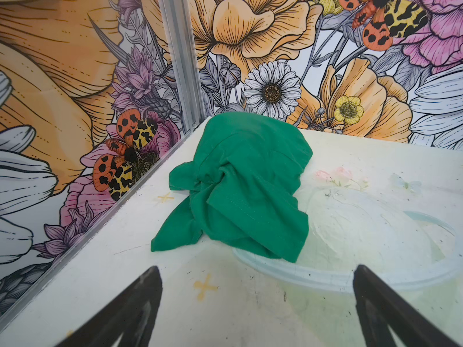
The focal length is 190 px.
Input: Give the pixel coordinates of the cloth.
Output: (x=240, y=186)
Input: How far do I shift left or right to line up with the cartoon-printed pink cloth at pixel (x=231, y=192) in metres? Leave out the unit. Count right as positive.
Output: no cartoon-printed pink cloth in this image
